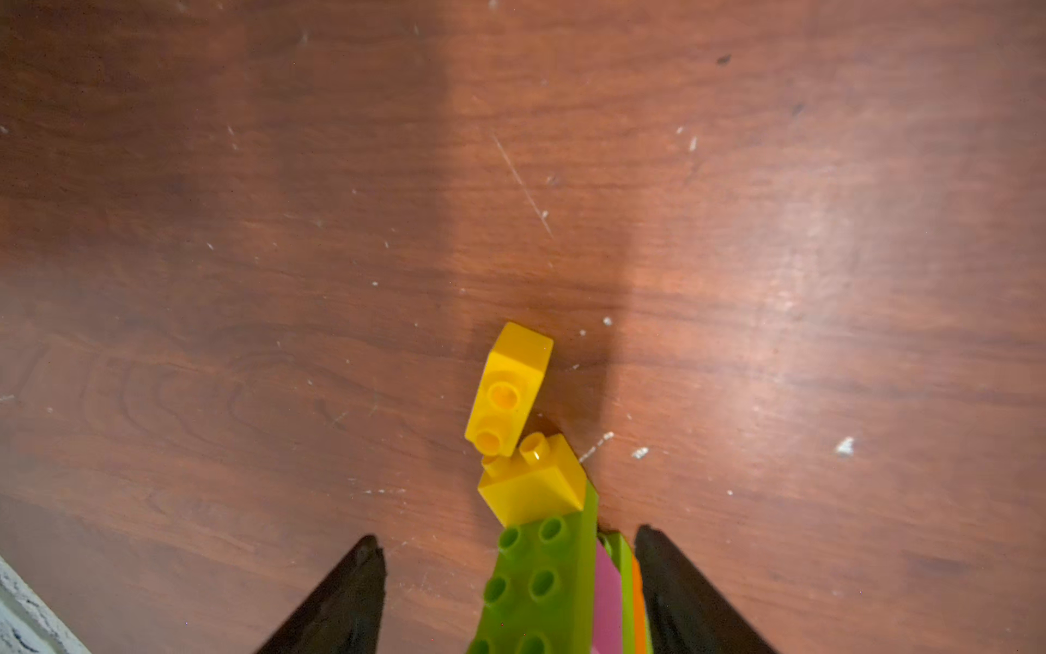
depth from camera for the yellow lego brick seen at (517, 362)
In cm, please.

10.4 cm or so.

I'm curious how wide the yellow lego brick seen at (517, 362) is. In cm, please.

Something like 1.6 cm.

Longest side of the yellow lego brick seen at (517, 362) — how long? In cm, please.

Best guess, 3.9 cm.

